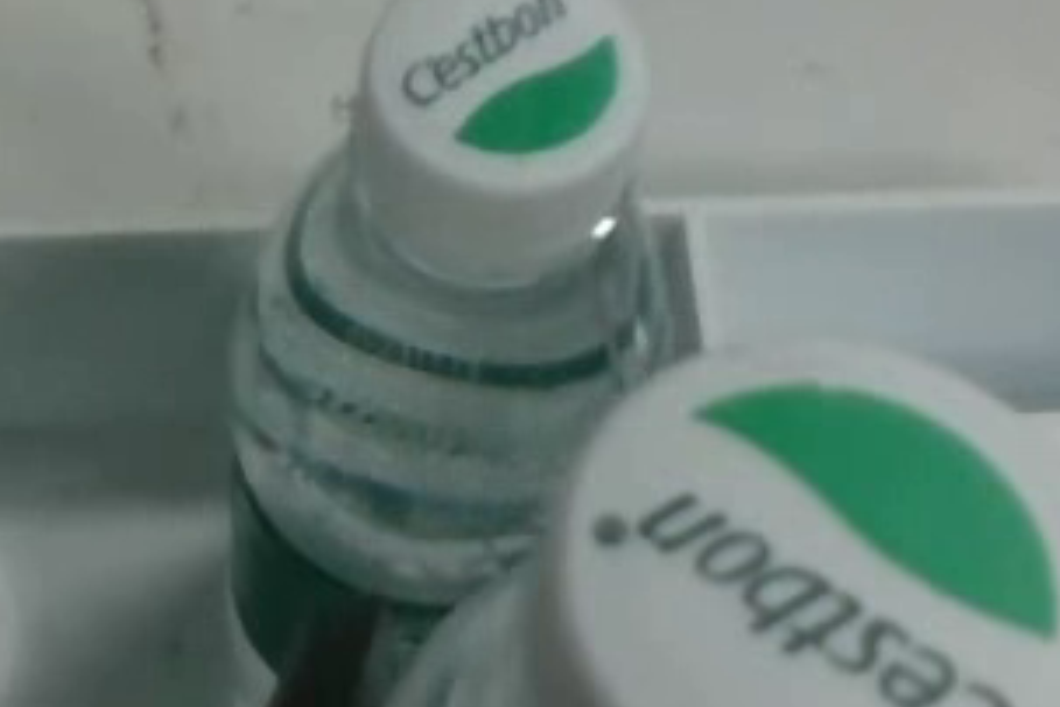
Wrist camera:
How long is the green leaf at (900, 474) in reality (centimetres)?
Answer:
2.1 cm.
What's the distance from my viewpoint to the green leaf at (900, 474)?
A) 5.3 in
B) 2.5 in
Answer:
A)
